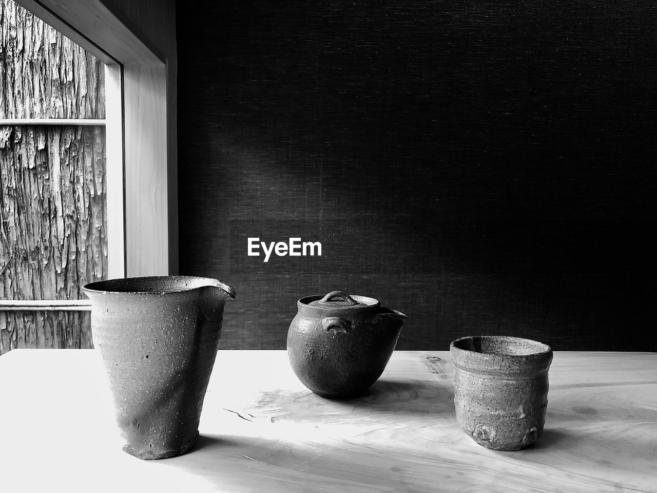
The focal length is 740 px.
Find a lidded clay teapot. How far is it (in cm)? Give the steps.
Pixel: (341, 342)
Edges: (292, 367), (403, 314)
Span in pixels = √((403 − 292)² + (367 − 314)²) = 123 px
Actual span ≈ 10.8 cm
Distance = focal length × actual span ÷ span in pixels = 740 × 10.8 ÷ 123 = 65.0 cm
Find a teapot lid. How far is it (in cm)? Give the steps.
Pixel: (340, 301)
Edges: (300, 300), (378, 302)
Span in pixels = √((378 − 300)² + (302 − 300)²) = 78 px
Actual span ≈ 7.3 cm
Distance = focal length × actual span ÷ span in pixels = 740 × 7.3 ÷ 78 = 69.3 cm
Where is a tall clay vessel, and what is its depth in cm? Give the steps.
Pixel: (158, 355)
Edges: (158, 277), (158, 457)
Span in pixels = 457 − 277 = 180 px
Actual span ≈ 13.2 cm
Distance = focal length × actual span ÷ span in pixels = 740 × 13.2 ÷ 180 = 54.3 cm
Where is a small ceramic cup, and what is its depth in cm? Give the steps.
Pixel: (501, 390)
Edges: (493, 336), (509, 449)
Span in pixels = √((509 − 493)² + (449 − 336)²) = 114 px
Actual span ≈ 8.8 cm
Distance = focal length × actual span ÷ span in pixels = 740 × 8.8 ÷ 114 = 57.1 cm
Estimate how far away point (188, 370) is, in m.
0.55
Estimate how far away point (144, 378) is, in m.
0.54
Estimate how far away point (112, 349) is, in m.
0.54
